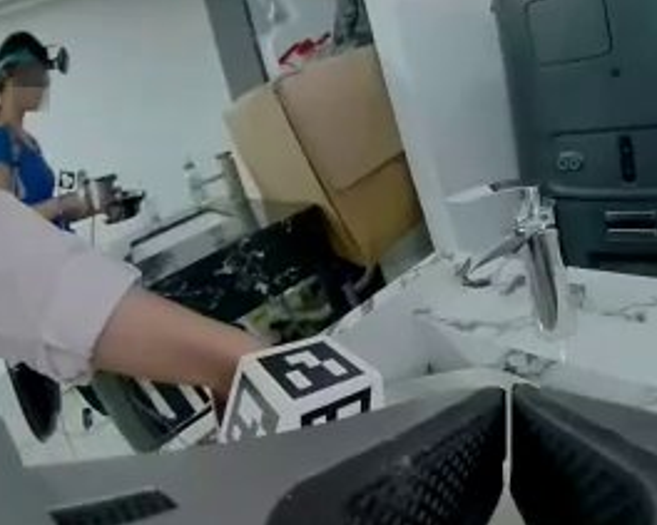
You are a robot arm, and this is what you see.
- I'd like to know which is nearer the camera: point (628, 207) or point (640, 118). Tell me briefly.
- Should be point (640, 118).
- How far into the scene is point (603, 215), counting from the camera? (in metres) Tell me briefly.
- 0.572 m from the camera.
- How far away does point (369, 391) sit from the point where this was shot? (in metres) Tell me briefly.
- Estimated at 0.244 m.
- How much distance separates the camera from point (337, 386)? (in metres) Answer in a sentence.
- I'd estimate 0.238 m.
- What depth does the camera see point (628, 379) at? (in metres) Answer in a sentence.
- I'd say 0.257 m.
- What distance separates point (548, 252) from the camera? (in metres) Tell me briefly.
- 0.308 m from the camera.
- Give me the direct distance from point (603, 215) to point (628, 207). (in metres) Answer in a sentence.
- I get 0.056 m.
